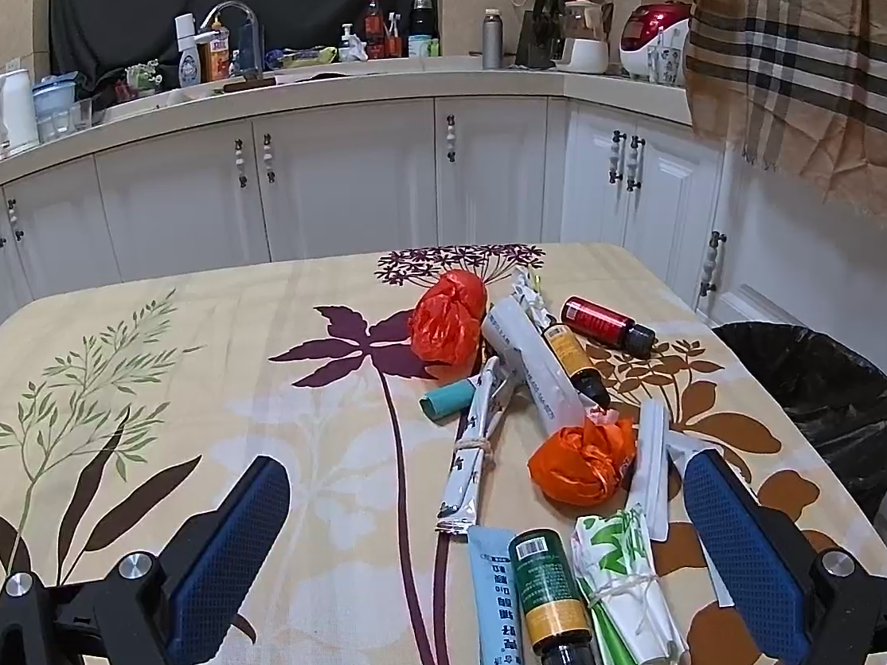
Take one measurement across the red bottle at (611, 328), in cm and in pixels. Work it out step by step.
Actual span: about 7.3 cm
Endpoints: (562, 309), (653, 346)
Span in the image = sqrt((653 - 562)^2 + (346 - 309)^2) = 98 px
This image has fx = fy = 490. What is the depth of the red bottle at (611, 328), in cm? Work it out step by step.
Distance = focal length * actual span / span in the image = 490 * 7.3 / 98 = 36.5 cm
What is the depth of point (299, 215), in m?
1.11
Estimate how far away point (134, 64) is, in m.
1.17
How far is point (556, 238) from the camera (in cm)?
134.8
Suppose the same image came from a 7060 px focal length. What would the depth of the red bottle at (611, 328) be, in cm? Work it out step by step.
Distance = focal length * actual span / span in the image = 7060 * 7.3 / 98 = 525.9 cm
